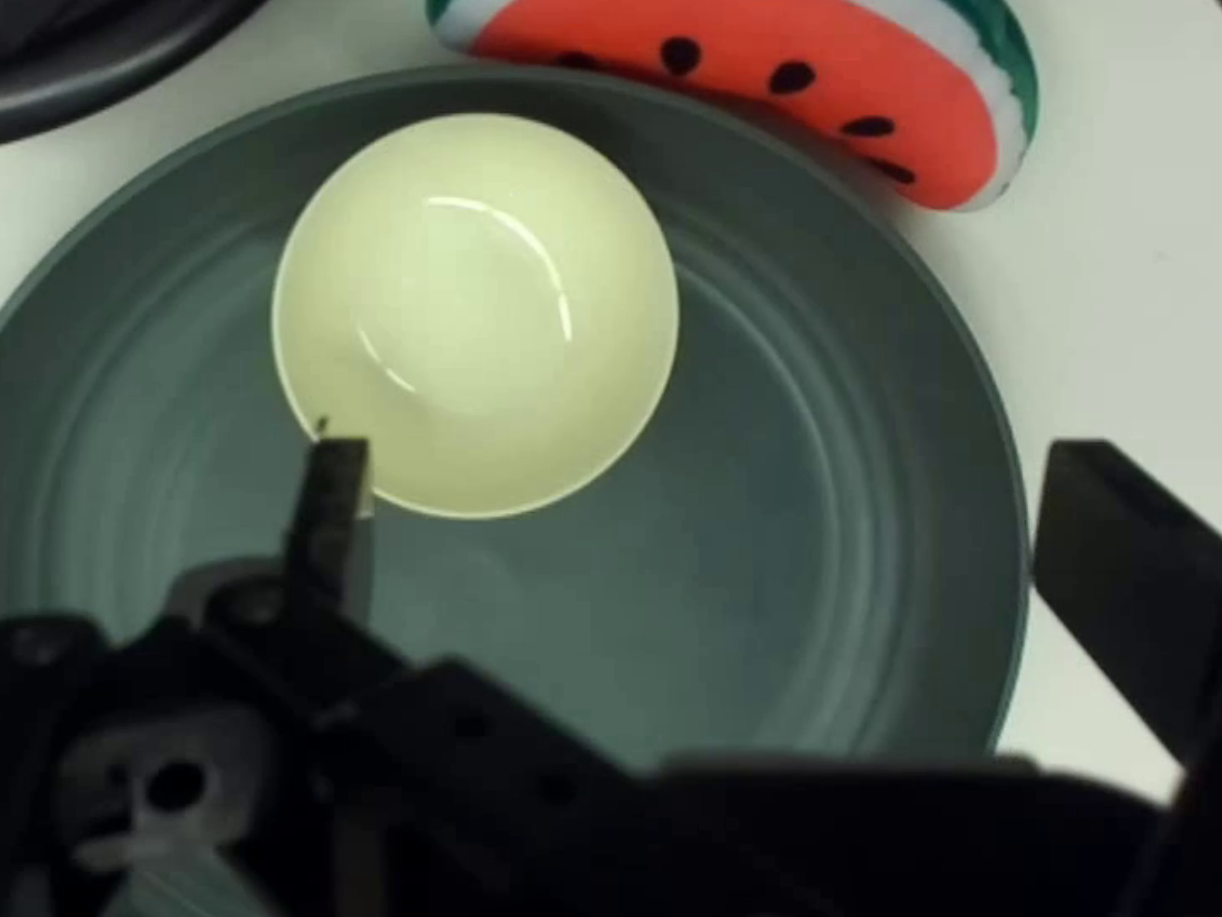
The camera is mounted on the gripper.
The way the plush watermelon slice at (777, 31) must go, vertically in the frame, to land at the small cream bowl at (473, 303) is down.
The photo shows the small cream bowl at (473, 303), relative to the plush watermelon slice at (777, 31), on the left.
